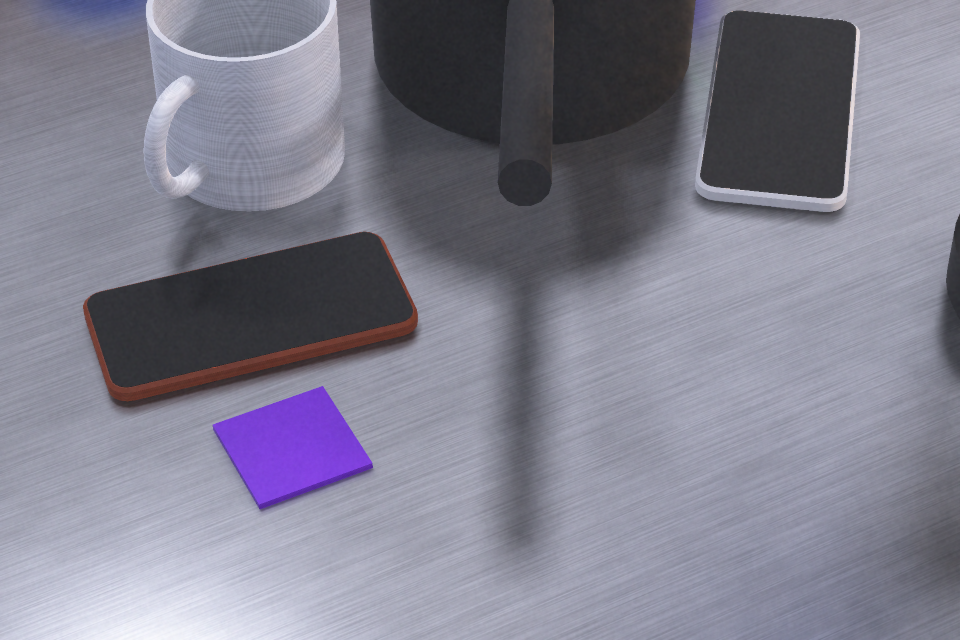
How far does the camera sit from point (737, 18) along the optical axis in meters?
1.177

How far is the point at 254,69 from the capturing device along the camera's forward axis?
3.351 feet

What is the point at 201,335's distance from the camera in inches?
39.50

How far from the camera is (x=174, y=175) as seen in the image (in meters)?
1.088

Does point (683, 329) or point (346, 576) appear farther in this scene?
point (683, 329)

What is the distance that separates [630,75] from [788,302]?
0.149 meters

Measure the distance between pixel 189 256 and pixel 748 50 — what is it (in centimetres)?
31.2

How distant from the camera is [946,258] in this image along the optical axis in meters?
1.051

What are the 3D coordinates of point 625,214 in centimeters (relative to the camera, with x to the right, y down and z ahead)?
(6.9, -5.0, 107.5)

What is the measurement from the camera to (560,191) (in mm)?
1088

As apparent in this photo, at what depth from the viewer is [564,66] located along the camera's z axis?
108.0cm

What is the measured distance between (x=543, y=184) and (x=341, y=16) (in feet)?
1.038

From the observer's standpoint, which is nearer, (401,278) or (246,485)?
(246,485)

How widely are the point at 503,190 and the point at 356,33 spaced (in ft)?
0.967

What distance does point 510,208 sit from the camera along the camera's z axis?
1.079 m

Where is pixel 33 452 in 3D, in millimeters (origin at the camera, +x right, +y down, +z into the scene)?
(-191, 57, 963)

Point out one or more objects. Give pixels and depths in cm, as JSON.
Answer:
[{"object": "mug", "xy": [244, 104], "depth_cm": 103.4}, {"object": "phone", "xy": [247, 315], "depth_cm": 101.3}]
